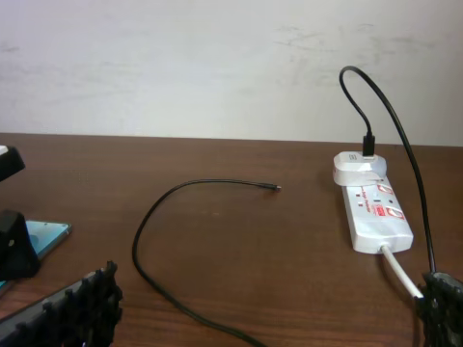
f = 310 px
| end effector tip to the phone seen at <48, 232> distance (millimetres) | 378 |
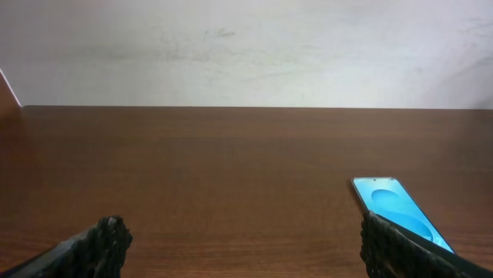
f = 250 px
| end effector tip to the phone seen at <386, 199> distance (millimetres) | 312 |
